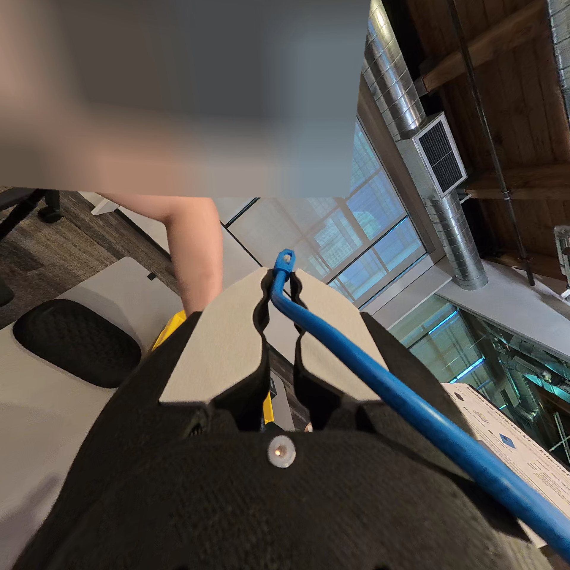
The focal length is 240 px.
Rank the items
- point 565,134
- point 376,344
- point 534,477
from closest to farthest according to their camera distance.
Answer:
1. point 376,344
2. point 534,477
3. point 565,134

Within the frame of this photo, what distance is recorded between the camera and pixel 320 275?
3489mm

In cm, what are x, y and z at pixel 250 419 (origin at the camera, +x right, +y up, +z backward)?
(-4.9, -18.8, -33.5)

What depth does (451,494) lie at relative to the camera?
4.4cm

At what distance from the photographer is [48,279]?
135.0 cm

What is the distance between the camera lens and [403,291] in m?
3.721

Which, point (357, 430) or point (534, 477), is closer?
point (357, 430)

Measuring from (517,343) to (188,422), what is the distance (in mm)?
4467

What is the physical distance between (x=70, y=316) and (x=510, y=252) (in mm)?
4382

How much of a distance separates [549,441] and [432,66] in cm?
690.0

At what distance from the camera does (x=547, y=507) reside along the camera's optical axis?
0.142ft

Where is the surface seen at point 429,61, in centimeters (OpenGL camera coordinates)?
(139.8, 216.0, -231.6)

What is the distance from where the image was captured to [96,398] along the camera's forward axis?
37.7cm

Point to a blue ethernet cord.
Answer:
(401, 392)

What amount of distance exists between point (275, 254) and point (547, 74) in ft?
9.139

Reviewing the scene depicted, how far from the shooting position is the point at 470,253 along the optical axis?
2865mm

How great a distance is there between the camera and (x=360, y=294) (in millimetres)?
3743

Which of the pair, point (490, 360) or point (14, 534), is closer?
point (14, 534)

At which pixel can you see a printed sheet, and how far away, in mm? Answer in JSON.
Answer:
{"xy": [512, 438], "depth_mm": 467}
